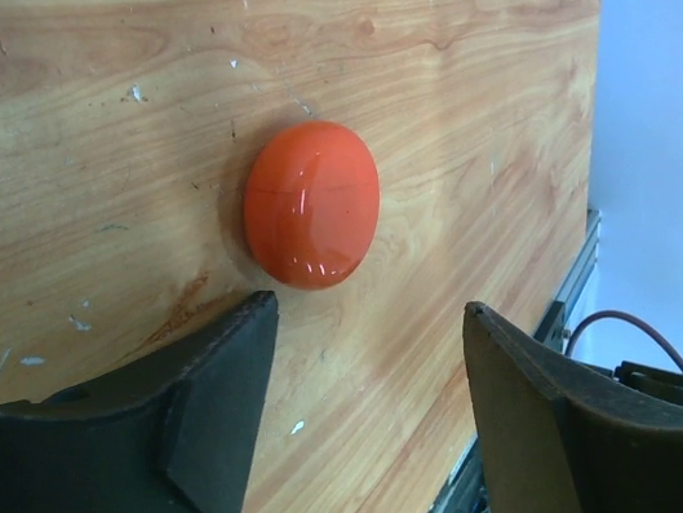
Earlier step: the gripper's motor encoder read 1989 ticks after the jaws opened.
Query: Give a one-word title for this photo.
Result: Reaching
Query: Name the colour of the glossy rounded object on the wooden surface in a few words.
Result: Bright orange-red
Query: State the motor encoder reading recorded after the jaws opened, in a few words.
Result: 1989 ticks
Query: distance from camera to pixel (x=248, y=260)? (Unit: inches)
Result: Pixel (x=248, y=260) appears at a camera distance of 5.7 inches.
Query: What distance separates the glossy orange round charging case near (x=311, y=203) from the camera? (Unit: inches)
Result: The distance from the camera to the glossy orange round charging case near (x=311, y=203) is 5.3 inches.
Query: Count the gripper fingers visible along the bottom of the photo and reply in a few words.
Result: Two fingers
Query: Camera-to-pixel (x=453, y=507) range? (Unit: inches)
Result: The photo places pixel (x=453, y=507) at a depth of 13.0 inches.
